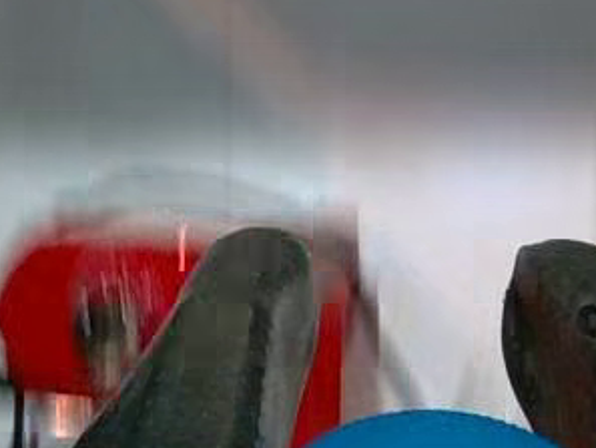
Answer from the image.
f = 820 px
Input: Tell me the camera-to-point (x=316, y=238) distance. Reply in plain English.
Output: The depth is 50.5 cm.
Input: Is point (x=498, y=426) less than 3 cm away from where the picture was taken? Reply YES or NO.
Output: NO
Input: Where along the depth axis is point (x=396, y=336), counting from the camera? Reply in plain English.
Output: Depth: 60.3 cm.
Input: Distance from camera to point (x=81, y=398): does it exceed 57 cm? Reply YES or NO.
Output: NO
